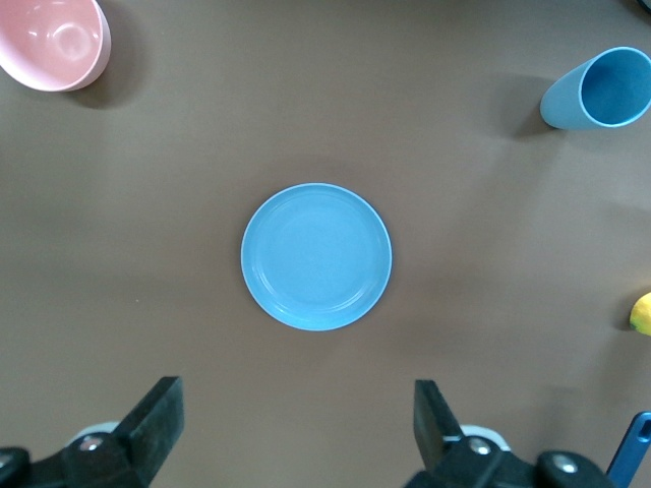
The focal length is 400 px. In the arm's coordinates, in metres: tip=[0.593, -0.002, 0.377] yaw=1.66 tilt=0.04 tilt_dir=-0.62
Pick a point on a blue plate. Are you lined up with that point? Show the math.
Blue plate: pixel (315, 244)
Going straight down, the gripper lands at: (324, 249)
Gap right in the image ~ -0.013 m
Gap up in the image ~ 0.006 m
Image right, in the arm's axes = (cos(yaw), sin(yaw)) = (cos(1.66), sin(1.66)) = (-0.089, 0.996)
Image up, in the arm's axes = (-sin(yaw), cos(yaw)) = (-0.996, -0.089)
Move = gap right * image right + gap up * image up = -0.013 * (-0.089, 0.996) + 0.006 * (-0.996, -0.089) = (-0.005, -0.013) m
New position = tip + move = (0.593, -0.002) + (-0.005, -0.013) = (0.588, -0.015) m
Distance to move = sqrt((-0.005)**2 + (-0.013)**2) = 0.014 m
Lined up (within 0.02 m)? 0.014 < 0.02, so yes
